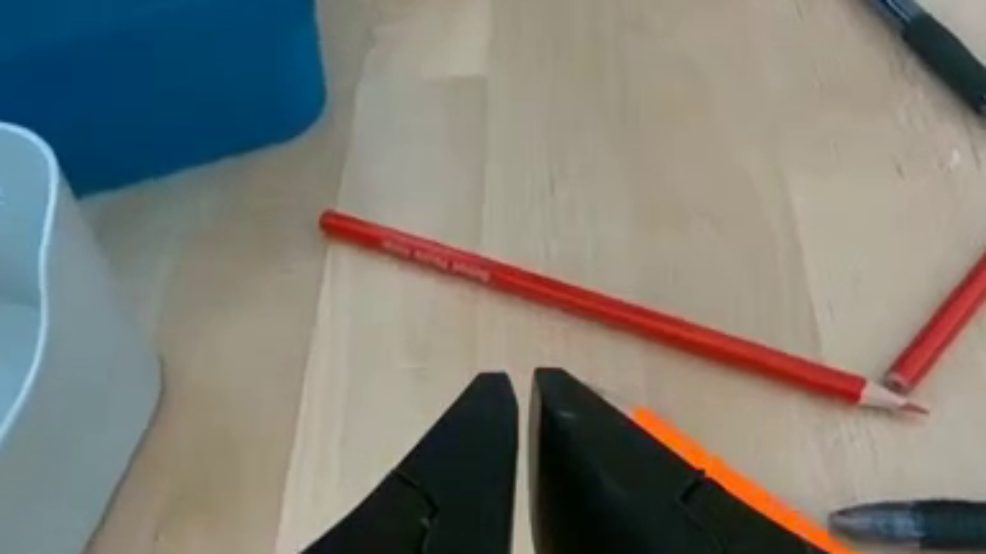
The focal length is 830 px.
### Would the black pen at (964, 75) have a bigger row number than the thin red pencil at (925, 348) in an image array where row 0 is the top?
No

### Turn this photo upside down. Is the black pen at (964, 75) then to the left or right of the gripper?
Left

